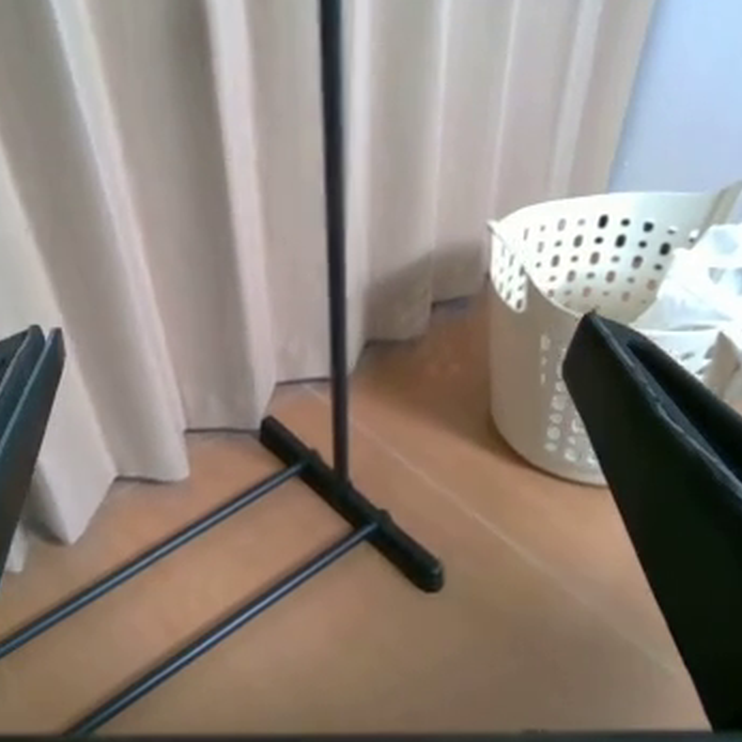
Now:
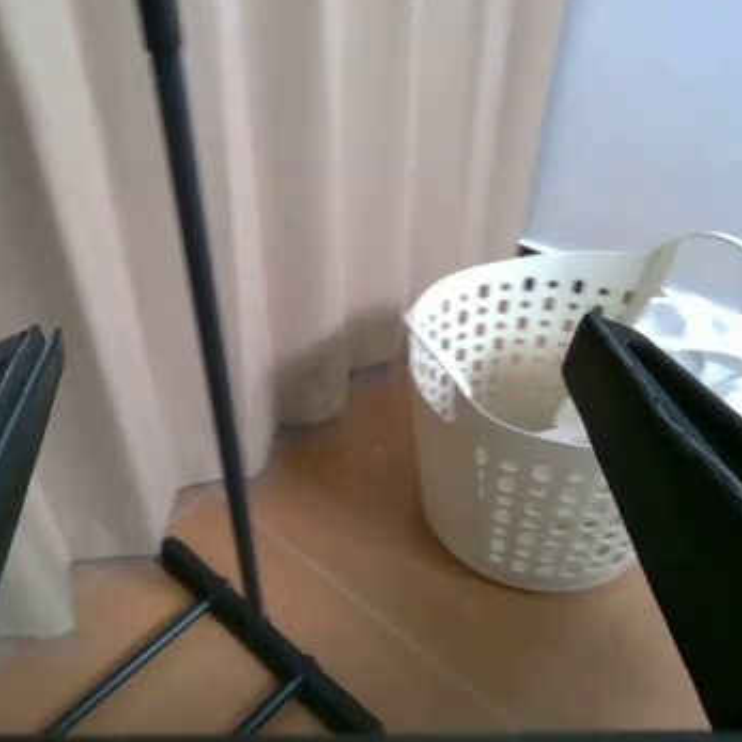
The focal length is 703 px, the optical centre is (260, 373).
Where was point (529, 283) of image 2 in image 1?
[603, 220]
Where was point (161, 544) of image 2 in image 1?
[261, 421]
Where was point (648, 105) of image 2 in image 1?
[735, 71]
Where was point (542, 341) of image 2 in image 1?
[611, 275]
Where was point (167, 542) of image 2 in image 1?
[266, 420]
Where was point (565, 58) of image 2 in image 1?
[659, 27]
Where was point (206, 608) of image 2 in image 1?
[296, 471]
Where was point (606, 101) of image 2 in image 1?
[694, 68]
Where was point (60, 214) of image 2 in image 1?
[222, 112]
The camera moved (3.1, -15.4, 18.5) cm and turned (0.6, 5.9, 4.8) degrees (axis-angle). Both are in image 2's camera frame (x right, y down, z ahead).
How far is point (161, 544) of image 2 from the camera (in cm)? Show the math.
Same point in image 1: (261, 421)
Lens distortion: small
Without the rotation = (261, 421) rotated by (-0.6, -5.9, -4.8) degrees = (193, 431)
Parallax in y = 431 - 544 = -113 px
Pixels from centre = 431 - 373 = 58 px
Depth = (focal length * move down - pixels from centre * move ahead) / parallax = (703 * (-15.4) - 58 * 18.5) / (-113) = (-10826.2 - 1073) / (-113) = -11899.2 / (-113) = 105.3 cm
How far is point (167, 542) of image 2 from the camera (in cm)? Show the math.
Same point in image 1: (266, 420)
Lens distortion: small
Without the rotation = (266, 420) rotated by (-0.6, -5.9, -4.8) degrees = (198, 430)
Parallax in y = 430 - 542 = -112 px
Pixels from centre = 430 - 373 = 57 px
Depth = (focal length * move down - pixels from centre * move ahead) / parallax = (703 * (-15.4) - 57 * 18.5) / (-112) = (-10826.2 - 1054.5) / (-112) = -11880.7 / (-112) = 106.1 cm
